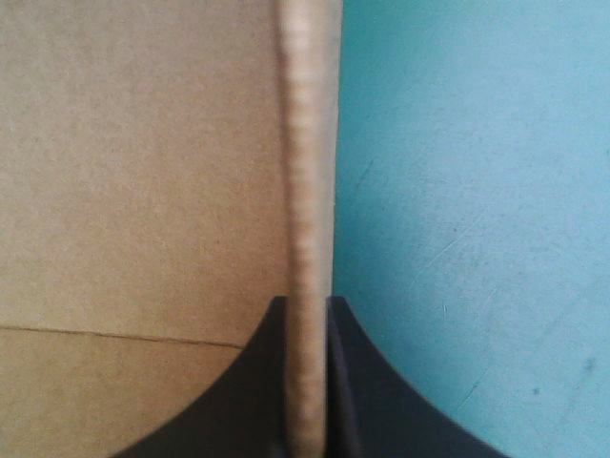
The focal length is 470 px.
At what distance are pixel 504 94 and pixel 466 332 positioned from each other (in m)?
0.177

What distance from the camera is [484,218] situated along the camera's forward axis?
341 millimetres

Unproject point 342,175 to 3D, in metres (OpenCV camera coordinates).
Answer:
(0.031, -0.025, 0.373)

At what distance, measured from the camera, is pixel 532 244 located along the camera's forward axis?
1.084 ft

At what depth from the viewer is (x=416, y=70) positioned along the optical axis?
375mm

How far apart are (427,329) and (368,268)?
0.059 metres

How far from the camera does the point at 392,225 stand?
0.356m

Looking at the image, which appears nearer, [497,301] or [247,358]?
[247,358]

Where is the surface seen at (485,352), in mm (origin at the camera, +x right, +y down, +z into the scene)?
(124, 99, 323)

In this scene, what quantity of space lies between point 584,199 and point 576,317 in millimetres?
80

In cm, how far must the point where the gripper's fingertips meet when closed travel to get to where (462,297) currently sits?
24.1

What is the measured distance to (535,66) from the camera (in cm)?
35.4

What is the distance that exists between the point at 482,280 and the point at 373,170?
11.3 cm

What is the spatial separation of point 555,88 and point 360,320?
0.727 feet

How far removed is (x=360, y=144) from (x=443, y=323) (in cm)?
14.8

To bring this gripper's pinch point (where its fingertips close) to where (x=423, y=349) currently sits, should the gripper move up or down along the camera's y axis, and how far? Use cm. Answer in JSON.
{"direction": "down", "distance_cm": 6.8}

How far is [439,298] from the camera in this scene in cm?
33.7

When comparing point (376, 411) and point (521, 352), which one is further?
point (521, 352)

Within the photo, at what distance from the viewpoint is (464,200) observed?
0.347m

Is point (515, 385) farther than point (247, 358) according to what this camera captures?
Yes

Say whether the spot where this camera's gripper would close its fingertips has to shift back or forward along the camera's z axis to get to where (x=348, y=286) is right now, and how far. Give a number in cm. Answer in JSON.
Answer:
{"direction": "forward", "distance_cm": 23.1}

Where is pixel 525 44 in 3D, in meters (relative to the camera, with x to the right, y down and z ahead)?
(0.168, -0.123, 0.359)

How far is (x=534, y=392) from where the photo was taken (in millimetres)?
311

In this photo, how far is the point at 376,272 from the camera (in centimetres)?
35.1

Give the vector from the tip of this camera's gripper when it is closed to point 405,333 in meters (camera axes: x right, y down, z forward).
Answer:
(0.071, 0.058, 0.215)
